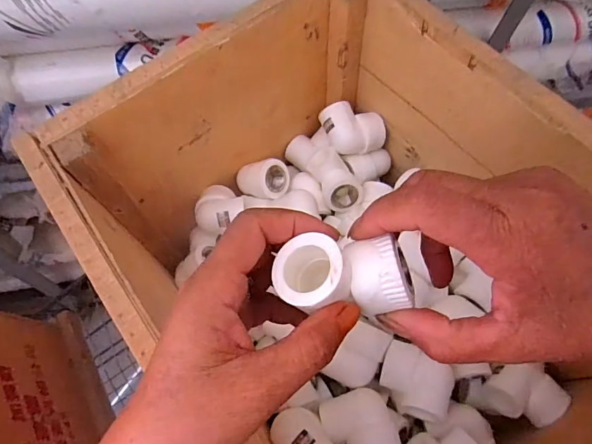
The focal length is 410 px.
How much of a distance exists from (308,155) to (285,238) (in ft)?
0.917

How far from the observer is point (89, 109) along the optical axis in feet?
0.964

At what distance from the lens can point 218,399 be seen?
0.513ft

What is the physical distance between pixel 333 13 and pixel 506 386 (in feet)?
1.181

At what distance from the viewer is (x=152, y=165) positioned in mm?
362

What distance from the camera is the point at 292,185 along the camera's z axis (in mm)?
451

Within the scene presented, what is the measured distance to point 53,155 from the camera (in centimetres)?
27.9

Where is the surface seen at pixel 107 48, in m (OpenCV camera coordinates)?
(-0.289, -0.266, 0.640)

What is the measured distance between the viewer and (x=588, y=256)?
6.50 inches

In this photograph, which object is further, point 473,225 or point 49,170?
point 49,170

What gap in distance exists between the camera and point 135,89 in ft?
0.987

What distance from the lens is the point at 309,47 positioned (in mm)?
391

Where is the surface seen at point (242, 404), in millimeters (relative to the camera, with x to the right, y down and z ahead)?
(-21, 70, 157)

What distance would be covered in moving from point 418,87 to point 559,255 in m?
0.250

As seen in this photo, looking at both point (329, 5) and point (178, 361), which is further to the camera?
point (329, 5)

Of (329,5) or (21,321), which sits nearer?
(329,5)

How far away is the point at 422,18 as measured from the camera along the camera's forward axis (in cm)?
32.0

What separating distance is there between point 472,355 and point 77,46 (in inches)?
26.87

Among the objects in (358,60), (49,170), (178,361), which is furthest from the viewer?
(358,60)

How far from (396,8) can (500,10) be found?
0.464 m

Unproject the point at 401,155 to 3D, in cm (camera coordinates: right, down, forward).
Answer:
(11.6, -7.3, 45.8)

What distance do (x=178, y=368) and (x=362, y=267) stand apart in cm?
9.0

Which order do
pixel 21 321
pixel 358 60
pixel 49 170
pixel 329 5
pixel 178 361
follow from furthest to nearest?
pixel 21 321 > pixel 358 60 > pixel 329 5 > pixel 49 170 > pixel 178 361
